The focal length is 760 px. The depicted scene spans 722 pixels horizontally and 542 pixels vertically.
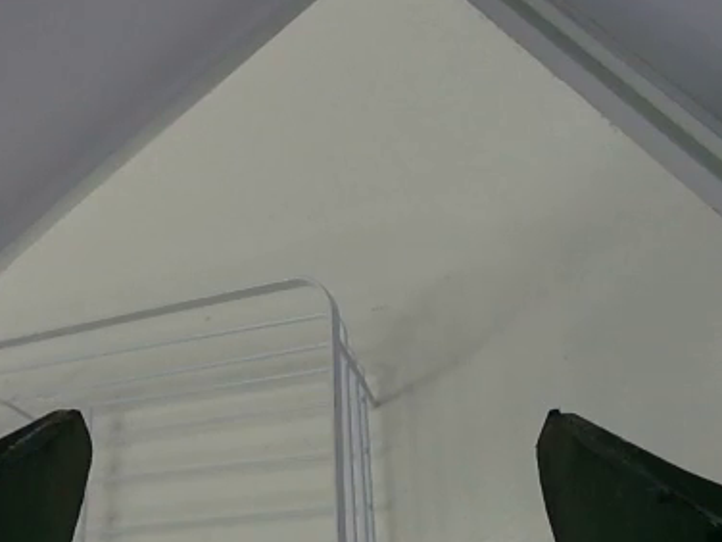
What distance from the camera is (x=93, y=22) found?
0.538 m

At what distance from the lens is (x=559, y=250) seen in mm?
441

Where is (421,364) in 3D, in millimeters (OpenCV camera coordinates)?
(35, 55, 442)

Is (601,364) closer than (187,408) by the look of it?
Yes

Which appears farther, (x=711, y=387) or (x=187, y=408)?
(x=187, y=408)

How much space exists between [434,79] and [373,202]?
9.5 cm

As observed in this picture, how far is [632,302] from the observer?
0.415m

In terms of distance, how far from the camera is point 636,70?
19.25 inches

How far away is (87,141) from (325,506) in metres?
0.358

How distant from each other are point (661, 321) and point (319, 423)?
198 millimetres

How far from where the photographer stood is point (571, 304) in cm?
42.6

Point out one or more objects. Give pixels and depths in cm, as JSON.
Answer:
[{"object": "metal rail", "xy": [661, 104], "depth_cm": 47.4}, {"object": "rack", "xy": [221, 539], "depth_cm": 44.1}]

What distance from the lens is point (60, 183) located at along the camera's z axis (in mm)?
609

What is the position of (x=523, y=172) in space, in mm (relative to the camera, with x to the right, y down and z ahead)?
(97, -59, 469)

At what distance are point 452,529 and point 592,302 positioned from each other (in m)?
0.145

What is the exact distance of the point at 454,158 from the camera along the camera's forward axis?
489mm

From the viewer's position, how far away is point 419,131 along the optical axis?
0.506 m

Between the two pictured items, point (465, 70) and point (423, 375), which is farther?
point (465, 70)
